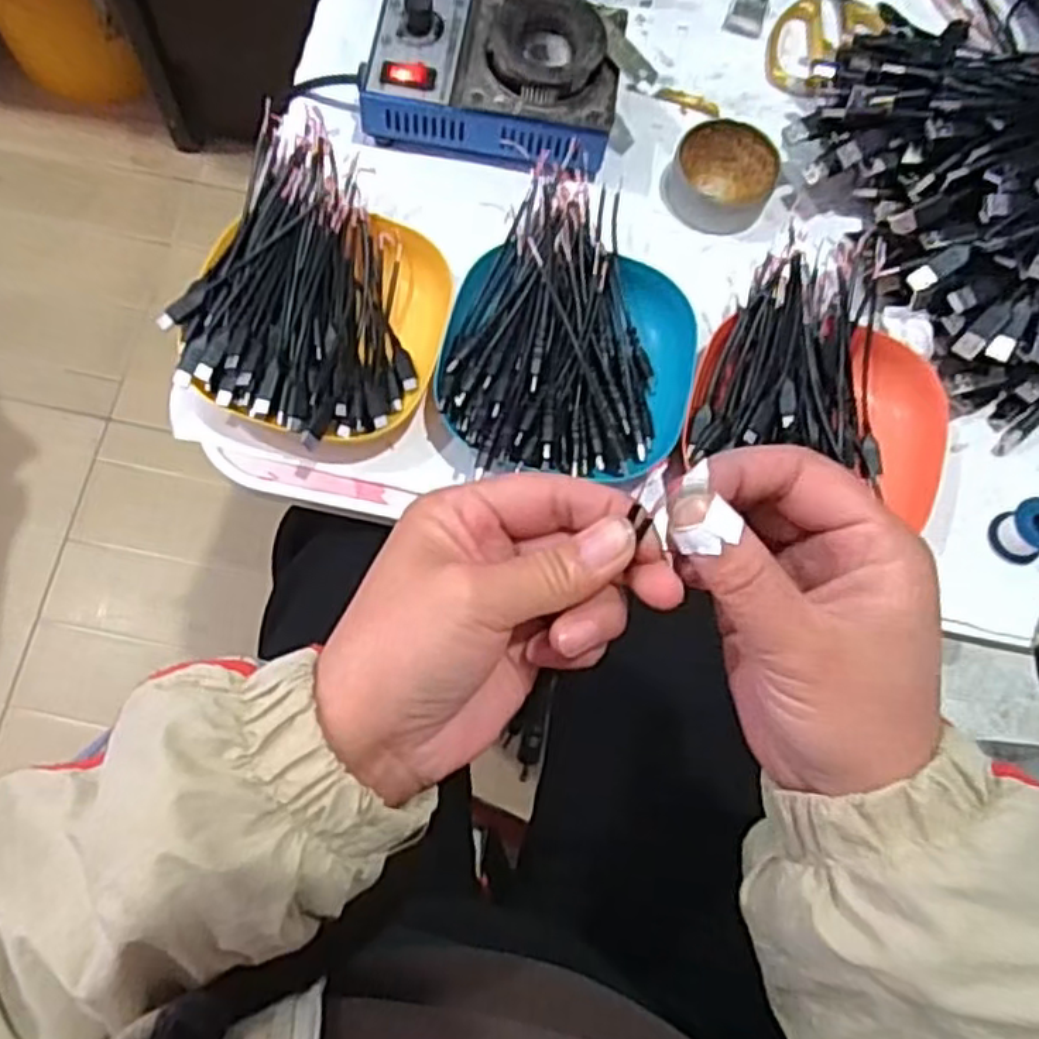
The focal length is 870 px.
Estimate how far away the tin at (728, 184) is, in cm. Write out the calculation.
Opposite edges: (663, 177), (779, 176)
Physical size ≈ 7.2 cm
Size in pixels = √((779 - 663)² + (177 - 176)²) = 116 px
Distance = focal length · physical size / size in pixels = 870 · 7.2 / 116 = 54.0 cm
